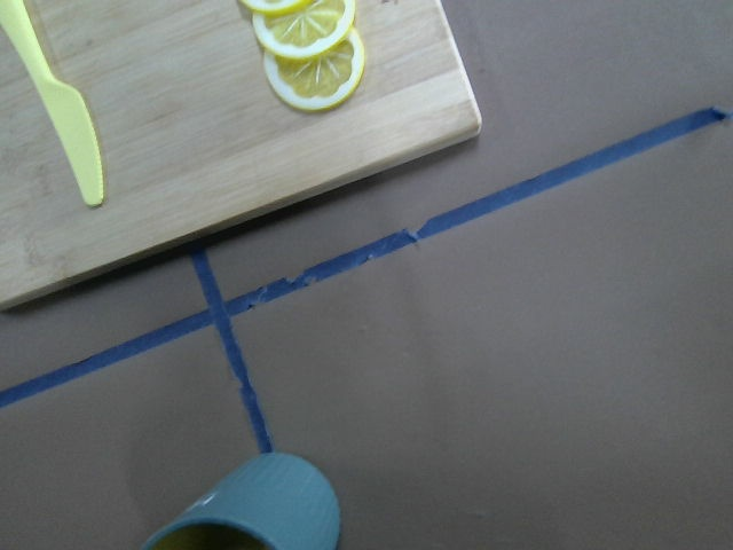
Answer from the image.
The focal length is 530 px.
The camera depth at point [542, 117] is 31cm.
The estimated depth of point [79, 259] from the camera is 32cm.
The range from the camera to point [17, 135] is 33cm.
Along the camera's viewing axis, point [95, 139] is 32cm out.
The distance between the lens and point [182, 260] is 33cm.
Of the two, point [221, 507] and point [155, 394], the one nearest the camera is point [221, 507].
